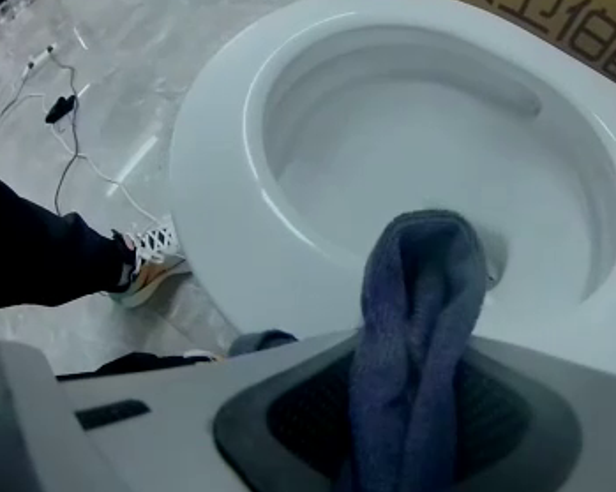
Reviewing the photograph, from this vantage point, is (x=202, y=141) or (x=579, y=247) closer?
(x=202, y=141)

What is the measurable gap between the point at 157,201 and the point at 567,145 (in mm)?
766

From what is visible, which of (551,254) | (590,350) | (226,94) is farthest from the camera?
(551,254)

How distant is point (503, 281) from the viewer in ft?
0.93

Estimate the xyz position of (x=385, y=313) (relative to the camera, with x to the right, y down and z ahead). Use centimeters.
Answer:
(2.6, 2.4, 9.0)

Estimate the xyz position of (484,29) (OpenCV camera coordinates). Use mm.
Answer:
(158, -215, 164)

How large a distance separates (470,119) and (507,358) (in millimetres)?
293

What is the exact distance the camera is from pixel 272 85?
0.575ft

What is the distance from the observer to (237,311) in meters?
0.13

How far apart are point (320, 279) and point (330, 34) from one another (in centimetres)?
20.6

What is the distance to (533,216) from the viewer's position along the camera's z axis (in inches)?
9.88

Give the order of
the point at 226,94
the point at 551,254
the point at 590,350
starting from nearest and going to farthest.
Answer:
the point at 590,350
the point at 226,94
the point at 551,254

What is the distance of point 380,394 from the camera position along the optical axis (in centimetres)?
8.4

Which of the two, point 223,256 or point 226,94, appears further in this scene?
point 226,94

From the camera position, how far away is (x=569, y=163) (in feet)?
0.64

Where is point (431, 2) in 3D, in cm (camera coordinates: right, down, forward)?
(10.6, -24.8, 17.8)

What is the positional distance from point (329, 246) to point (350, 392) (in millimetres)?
70

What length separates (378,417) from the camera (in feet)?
0.28

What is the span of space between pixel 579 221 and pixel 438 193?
184 mm

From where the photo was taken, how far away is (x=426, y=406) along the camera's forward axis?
80 mm

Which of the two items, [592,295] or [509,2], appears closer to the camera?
[592,295]

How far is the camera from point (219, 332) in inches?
20.94

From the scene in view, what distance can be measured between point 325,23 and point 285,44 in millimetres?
47
